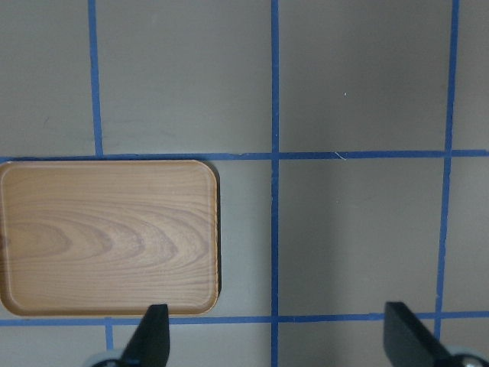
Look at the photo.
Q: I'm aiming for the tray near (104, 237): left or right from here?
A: Left
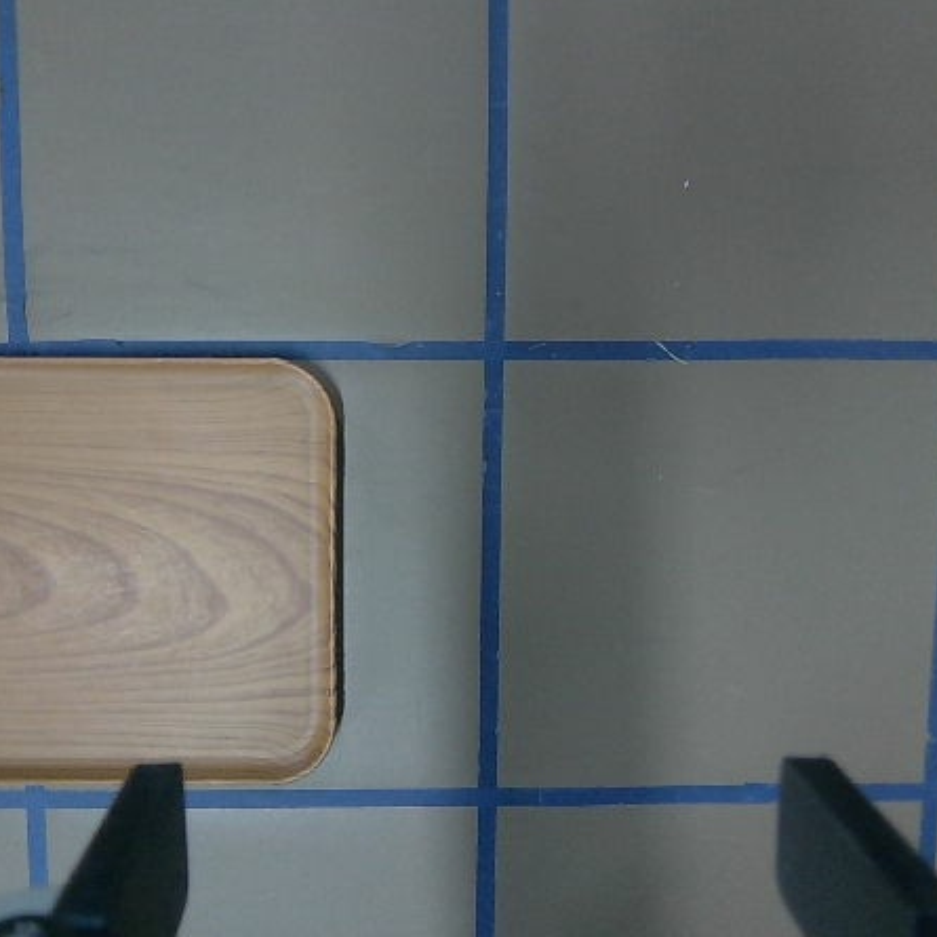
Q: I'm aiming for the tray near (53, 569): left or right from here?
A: Left
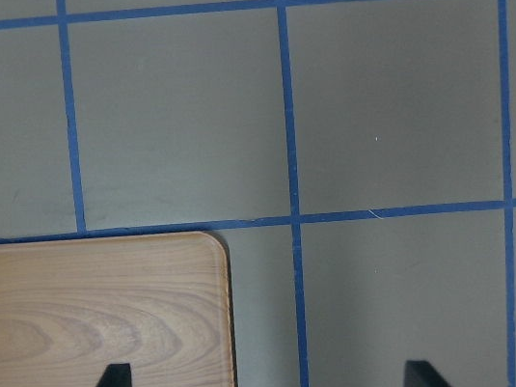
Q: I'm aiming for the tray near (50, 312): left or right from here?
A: Left
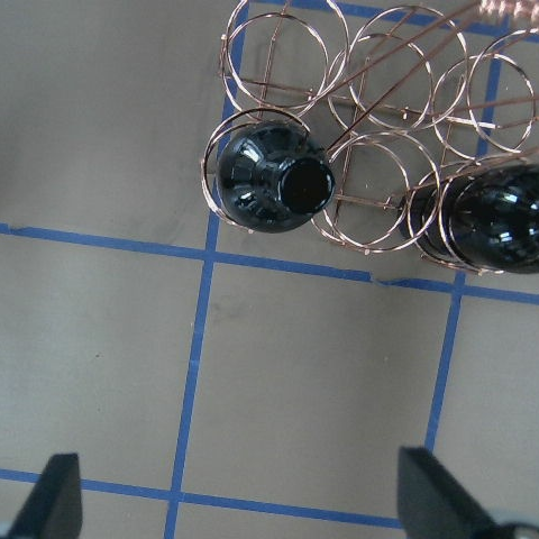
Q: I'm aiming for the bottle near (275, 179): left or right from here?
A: Right
